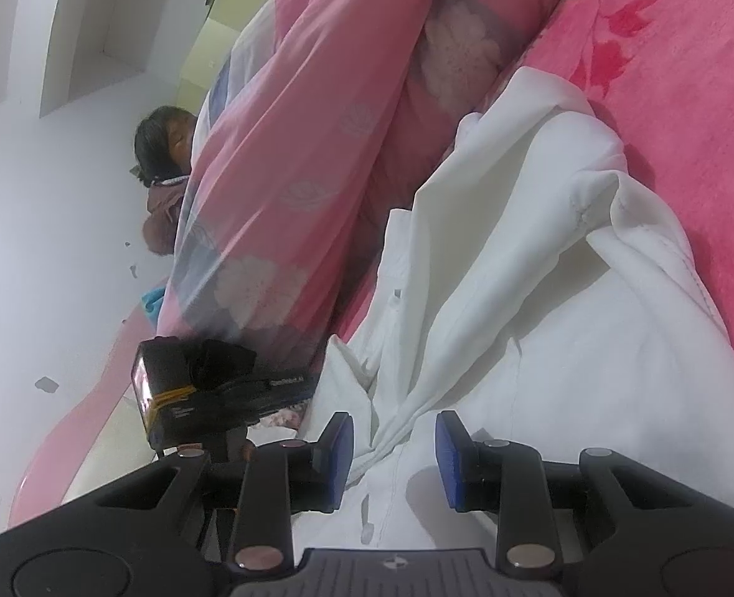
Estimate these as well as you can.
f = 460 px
d(pixel (184,14), pixel (720,14)) (m):
3.12
camera-nearest of pixel (184,14) and pixel (65,173):
pixel (65,173)
depth at pixel (47,107) (m):
2.14
